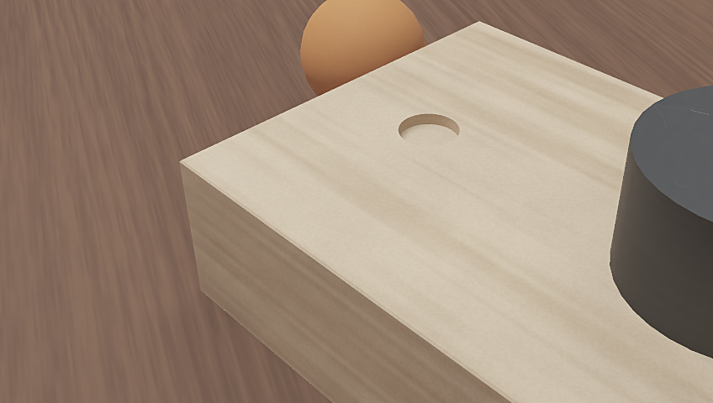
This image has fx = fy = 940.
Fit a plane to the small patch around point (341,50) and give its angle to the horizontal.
63 degrees
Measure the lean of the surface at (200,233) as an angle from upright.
0 degrees
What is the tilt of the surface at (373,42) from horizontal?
52 degrees
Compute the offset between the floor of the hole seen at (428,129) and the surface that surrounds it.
0.3 centimetres
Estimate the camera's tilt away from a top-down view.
53 degrees
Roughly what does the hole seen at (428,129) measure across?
1.6 centimetres
